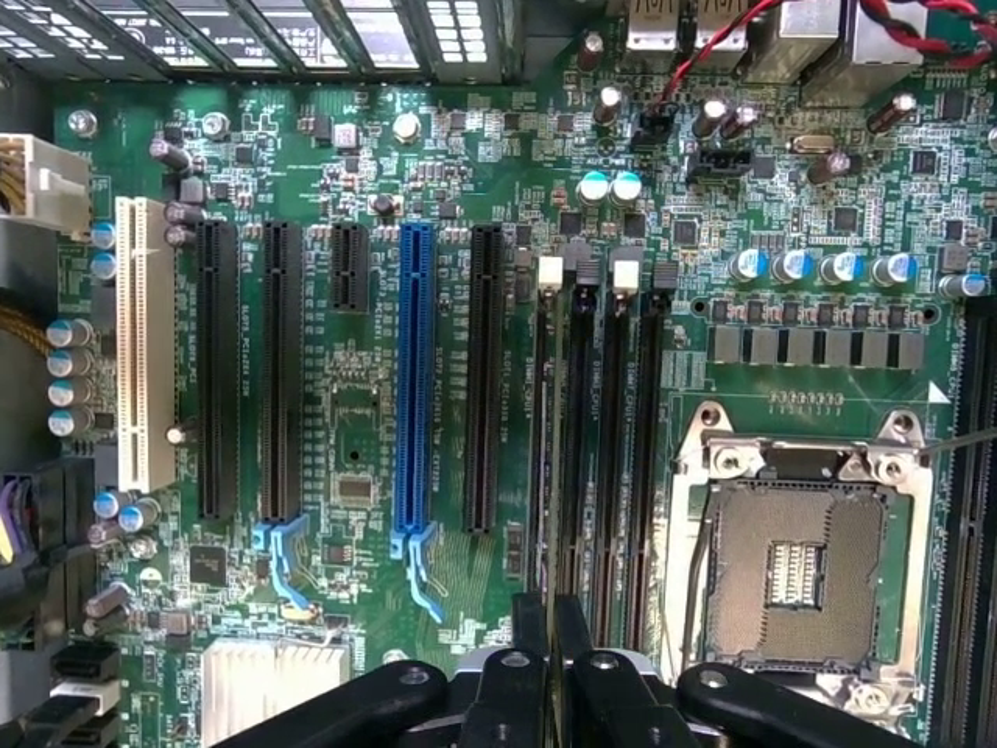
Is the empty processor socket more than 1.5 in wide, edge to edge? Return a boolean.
true
